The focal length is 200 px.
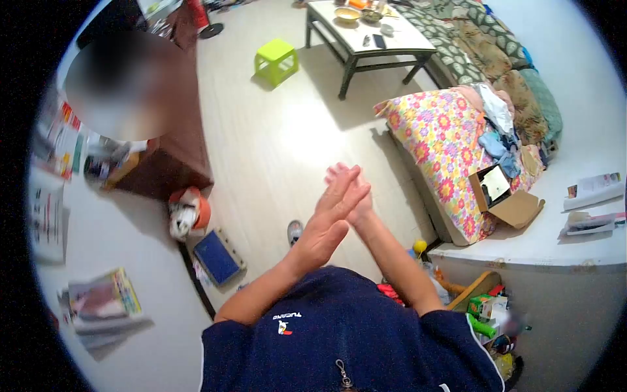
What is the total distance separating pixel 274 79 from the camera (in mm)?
1397

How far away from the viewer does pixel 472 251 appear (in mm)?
997

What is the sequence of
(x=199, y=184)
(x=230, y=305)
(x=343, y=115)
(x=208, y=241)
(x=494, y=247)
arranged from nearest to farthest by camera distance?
(x=230, y=305), (x=494, y=247), (x=199, y=184), (x=208, y=241), (x=343, y=115)

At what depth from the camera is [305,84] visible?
1524mm

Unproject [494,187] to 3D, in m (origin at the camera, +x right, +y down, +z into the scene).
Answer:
(1.138, -0.092, 1.105)

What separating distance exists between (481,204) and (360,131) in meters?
1.092

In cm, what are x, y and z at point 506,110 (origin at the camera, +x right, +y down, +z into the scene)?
(180.9, -94.7, 137.4)

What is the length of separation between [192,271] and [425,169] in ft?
6.014

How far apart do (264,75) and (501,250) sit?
2.050 m

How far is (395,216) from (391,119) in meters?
0.730

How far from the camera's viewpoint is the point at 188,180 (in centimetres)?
106.5

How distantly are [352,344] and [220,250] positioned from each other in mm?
1268

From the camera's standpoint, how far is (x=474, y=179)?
1093 mm

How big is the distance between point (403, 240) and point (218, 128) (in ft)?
5.707

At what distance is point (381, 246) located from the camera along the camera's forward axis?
37.1 centimetres

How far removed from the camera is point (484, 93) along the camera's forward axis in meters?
1.327

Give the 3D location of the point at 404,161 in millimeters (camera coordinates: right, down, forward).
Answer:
(551, -311, 1526)

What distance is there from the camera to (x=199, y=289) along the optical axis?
117.2 centimetres

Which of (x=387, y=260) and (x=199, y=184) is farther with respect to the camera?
(x=199, y=184)

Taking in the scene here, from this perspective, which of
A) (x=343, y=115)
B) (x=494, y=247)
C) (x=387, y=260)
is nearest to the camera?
(x=387, y=260)

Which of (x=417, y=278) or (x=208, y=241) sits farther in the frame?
(x=208, y=241)

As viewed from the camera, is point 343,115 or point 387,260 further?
point 343,115

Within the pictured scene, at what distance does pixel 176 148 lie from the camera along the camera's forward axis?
1.088 meters
